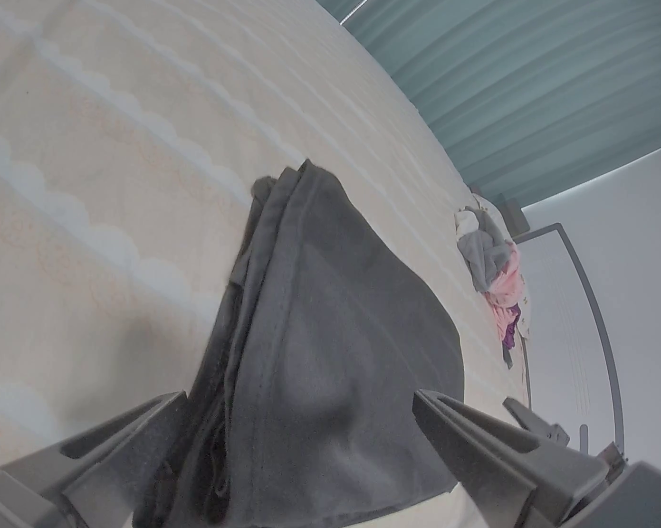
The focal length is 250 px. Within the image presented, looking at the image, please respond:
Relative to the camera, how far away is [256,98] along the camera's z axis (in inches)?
7.80

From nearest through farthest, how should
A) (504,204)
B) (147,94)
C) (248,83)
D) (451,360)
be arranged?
(147,94) < (248,83) < (451,360) < (504,204)

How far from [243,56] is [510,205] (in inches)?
82.63

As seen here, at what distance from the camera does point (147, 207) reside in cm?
10.2

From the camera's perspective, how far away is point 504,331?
0.673m

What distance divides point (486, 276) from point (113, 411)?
0.677 m

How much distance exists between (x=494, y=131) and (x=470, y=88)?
0.318 meters

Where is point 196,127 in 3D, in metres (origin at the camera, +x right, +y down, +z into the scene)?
(-0.088, -0.094, 0.140)

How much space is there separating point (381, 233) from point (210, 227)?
0.191 metres

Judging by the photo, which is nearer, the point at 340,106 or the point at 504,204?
the point at 340,106

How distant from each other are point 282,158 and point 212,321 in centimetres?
14.3

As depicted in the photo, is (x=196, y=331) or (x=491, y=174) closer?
(x=196, y=331)

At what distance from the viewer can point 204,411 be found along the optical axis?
0.283ft

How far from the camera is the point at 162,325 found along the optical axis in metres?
0.091

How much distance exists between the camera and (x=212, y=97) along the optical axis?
0.159m

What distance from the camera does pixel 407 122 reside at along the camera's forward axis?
670 millimetres

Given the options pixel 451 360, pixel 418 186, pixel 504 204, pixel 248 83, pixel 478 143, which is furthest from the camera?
pixel 504 204

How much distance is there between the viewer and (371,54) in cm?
116.8

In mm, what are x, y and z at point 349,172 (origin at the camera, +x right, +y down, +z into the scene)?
(23, -101, 268)

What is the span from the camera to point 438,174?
0.700m

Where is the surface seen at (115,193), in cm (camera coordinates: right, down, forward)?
(-10.3, -3.7, 9.1)

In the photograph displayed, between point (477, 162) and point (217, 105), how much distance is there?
73.00 inches

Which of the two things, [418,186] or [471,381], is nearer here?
[471,381]
